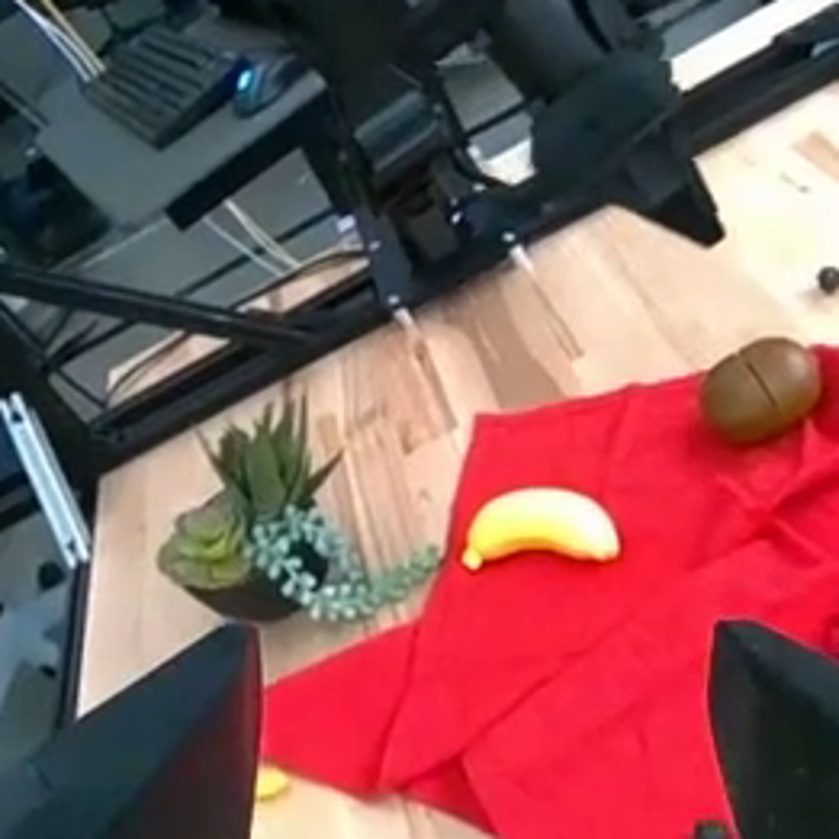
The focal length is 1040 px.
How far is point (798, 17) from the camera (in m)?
0.892
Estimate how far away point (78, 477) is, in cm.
90.2
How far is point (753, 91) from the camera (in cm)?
83.5
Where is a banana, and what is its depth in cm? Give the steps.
Location: (532, 519)
Edge pixels: (472, 530), (613, 522)
Apparent size = √((613 − 472)² + (530 − 522)²) = 141 px
True size ≈ 8.4 cm
Depth = focal length × true size / apparent size = 1040 × 8.4 / 141 = 62.0 cm
